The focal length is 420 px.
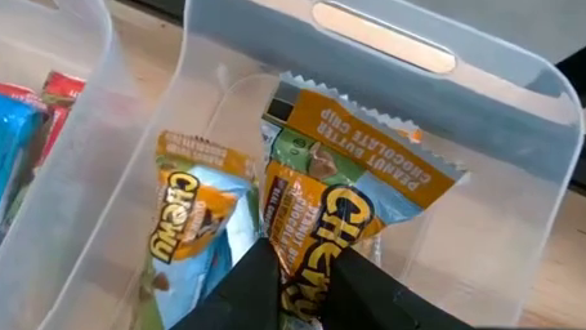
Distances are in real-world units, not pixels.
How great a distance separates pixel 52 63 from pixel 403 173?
20.3 centimetres

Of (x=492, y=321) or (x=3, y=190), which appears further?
(x=492, y=321)

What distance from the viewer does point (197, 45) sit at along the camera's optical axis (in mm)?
221

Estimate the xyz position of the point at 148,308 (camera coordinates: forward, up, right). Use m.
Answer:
(0.150, -0.054, -0.054)

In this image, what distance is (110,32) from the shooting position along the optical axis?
8.35 inches

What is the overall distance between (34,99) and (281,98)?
0.506 ft

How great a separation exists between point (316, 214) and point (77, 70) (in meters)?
0.182

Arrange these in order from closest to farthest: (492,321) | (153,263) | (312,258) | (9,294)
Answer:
(312,258) < (153,263) < (9,294) < (492,321)

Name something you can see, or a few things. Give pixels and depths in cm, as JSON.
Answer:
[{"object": "orange Chewy bar", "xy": [344, 212], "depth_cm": 8.8}]

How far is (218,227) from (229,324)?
3.70 inches

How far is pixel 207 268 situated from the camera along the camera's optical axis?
15.1 cm

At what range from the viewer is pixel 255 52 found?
0.211m

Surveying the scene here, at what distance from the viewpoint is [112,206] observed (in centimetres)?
20.0

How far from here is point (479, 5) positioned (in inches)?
42.65

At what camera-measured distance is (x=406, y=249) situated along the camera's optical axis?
206 millimetres

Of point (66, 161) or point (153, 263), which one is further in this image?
point (66, 161)

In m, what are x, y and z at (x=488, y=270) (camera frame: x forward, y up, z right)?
(0.207, -0.051, 0.093)

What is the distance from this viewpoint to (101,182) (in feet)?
0.661
